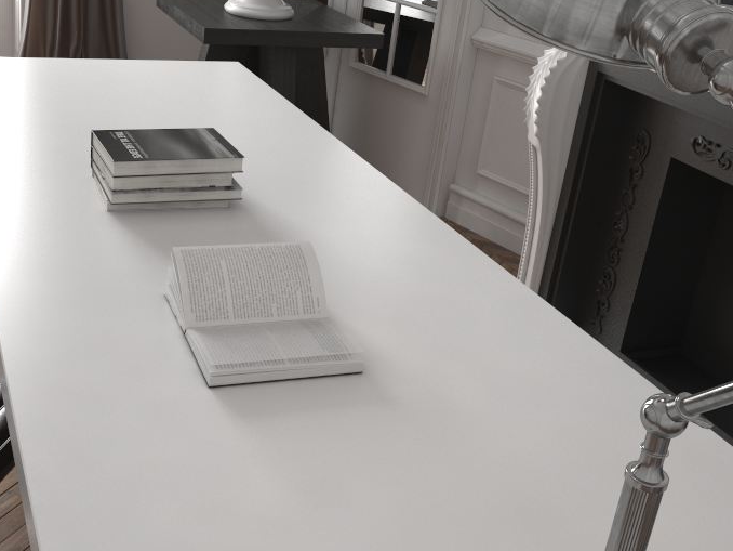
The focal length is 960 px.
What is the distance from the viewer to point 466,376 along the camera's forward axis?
1.40m

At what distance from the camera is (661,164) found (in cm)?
290

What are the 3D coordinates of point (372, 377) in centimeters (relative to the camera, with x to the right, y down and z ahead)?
(1, 14, 136)

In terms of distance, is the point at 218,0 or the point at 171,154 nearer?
the point at 171,154

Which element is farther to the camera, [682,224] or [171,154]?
[682,224]

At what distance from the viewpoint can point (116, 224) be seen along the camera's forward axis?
1721 millimetres

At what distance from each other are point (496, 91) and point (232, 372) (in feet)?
9.09

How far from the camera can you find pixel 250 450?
3.81 feet

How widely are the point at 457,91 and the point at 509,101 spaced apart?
0.75ft

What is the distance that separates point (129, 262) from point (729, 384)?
111 cm

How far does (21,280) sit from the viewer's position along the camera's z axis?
4.83ft

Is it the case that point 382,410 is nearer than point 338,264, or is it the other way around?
point 382,410

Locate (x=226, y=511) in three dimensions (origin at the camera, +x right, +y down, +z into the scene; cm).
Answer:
(-15, 26, 106)

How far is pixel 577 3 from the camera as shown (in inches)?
29.0

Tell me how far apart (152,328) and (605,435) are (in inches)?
25.6

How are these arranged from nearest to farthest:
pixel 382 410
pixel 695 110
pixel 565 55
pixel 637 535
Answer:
1. pixel 637 535
2. pixel 382 410
3. pixel 695 110
4. pixel 565 55

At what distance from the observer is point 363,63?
14.1ft

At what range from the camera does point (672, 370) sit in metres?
3.13

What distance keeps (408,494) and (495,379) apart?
1.06 feet

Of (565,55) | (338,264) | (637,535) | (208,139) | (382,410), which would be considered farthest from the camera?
(565,55)

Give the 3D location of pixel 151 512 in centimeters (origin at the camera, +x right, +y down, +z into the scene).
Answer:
(-23, 26, 103)

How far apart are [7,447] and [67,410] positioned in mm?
294

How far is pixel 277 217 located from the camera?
186 centimetres
